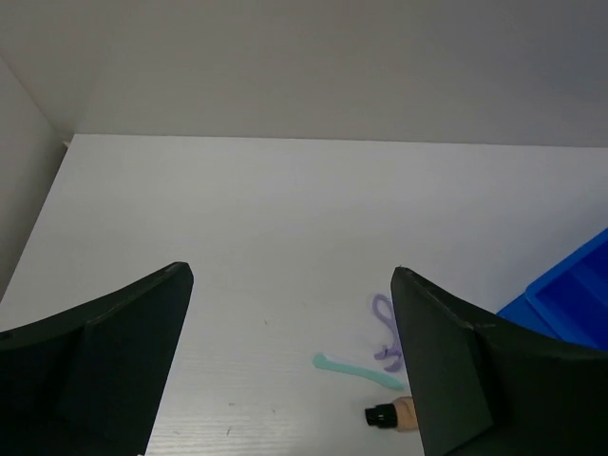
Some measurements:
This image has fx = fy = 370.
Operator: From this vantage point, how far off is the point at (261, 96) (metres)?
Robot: Approximately 0.540 m
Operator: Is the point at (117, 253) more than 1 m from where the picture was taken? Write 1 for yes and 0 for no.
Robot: 0
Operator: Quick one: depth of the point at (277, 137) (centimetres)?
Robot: Approximately 60.8 cm
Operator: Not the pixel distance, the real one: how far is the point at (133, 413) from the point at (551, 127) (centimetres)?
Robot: Approximately 70.1 cm
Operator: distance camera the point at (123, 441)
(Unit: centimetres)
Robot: Approximately 9.6 cm
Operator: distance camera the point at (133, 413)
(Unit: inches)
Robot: Approximately 4.0 in
